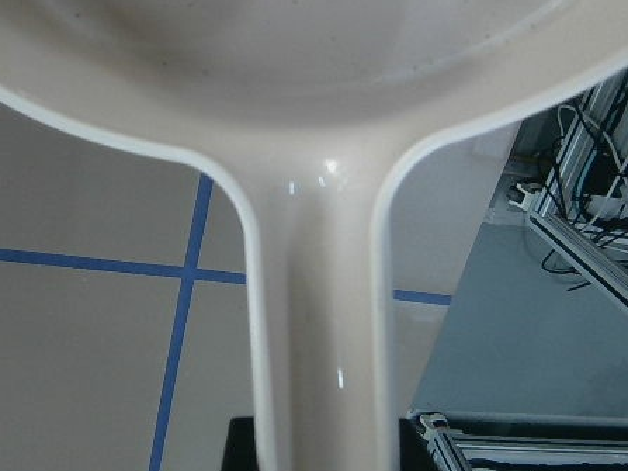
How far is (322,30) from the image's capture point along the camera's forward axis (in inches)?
6.90

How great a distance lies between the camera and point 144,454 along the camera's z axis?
0.571m

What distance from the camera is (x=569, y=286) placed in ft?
4.968

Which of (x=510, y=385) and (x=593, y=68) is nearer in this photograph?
(x=593, y=68)

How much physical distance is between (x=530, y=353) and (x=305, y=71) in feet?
5.045

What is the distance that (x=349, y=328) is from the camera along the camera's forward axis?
13.5 cm

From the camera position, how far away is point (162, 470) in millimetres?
584

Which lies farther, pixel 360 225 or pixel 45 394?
pixel 45 394

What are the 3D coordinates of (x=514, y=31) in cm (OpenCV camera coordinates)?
(5.2, -5.2, 16.9)

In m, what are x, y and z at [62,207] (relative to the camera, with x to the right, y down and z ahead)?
(-0.177, -0.020, 0.449)

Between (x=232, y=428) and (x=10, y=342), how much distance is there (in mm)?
403

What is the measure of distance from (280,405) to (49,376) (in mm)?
440

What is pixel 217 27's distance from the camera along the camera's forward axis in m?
0.176

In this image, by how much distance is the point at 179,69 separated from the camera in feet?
0.569

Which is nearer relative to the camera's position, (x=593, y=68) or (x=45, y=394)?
(x=593, y=68)

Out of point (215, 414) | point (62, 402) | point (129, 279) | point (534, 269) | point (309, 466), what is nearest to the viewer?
point (309, 466)

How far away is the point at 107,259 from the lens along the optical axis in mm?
476

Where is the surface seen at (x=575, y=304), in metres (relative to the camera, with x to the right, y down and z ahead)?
(0.603, 0.159, 1.542)

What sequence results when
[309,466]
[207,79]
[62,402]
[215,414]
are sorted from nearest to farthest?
[309,466]
[207,79]
[62,402]
[215,414]

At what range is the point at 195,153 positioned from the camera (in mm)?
135

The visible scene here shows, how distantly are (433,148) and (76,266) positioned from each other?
394 millimetres

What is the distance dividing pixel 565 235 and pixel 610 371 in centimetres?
60.2

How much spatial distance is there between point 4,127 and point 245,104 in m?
0.312
